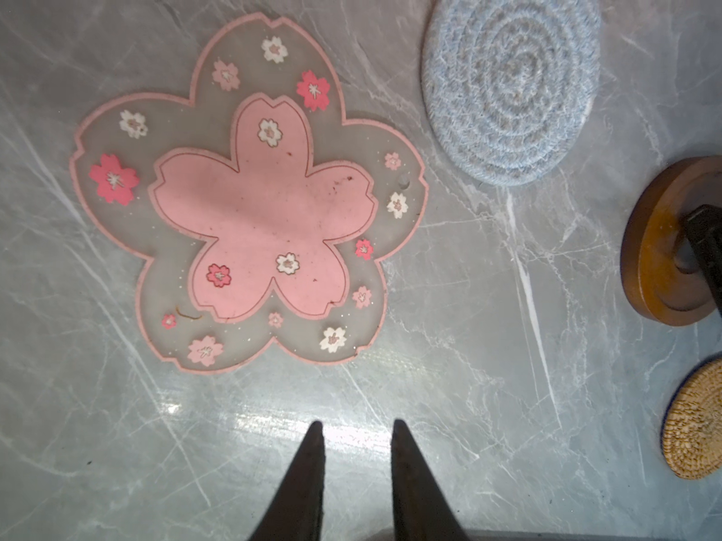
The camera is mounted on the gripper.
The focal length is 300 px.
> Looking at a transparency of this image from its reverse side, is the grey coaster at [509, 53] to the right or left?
Left.
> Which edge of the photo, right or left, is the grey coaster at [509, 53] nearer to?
Right.
